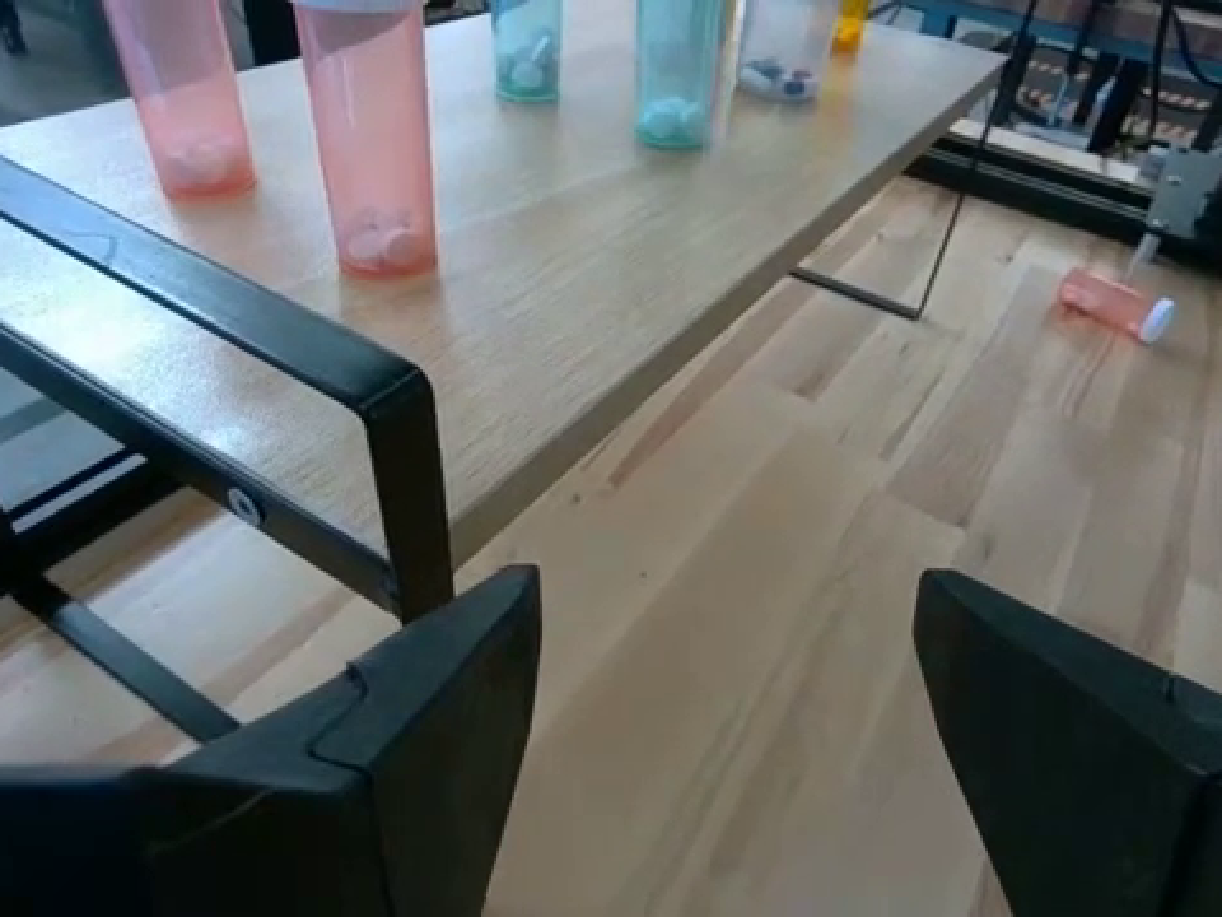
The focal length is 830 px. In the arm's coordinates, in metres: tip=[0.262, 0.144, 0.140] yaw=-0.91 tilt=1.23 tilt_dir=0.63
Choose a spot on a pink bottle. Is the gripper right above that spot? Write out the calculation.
Pink bottle: at (197, 138)
Going straight down, the gripper lands: below the image
Gap right in the image ≈ -0.127 m
Gap up in the image ≈ 0.132 m
Image right, in the arm's axes = (cos(yaw), sin(yaw)) = (cos(-0.91), sin(-0.91)) = (0.614, -0.790)
Image up, in the arm's axes = (-sin(yaw), cos(yaw)) = (0.790, 0.614)
Move = gap right × image right + gap up × image up = -0.127 × (0.614, -0.790) + 0.132 × (0.790, 0.614) = (0.026, 0.181) m
Goal = tip + move = (0.262, 0.144) + (0.026, 0.181) = (0.288, 0.325) m
Distance to move = √(0.026² + 0.181²) = 0.183 m
Lined up (within 0.02 m)? 0.183 ≥ 0.02, so no
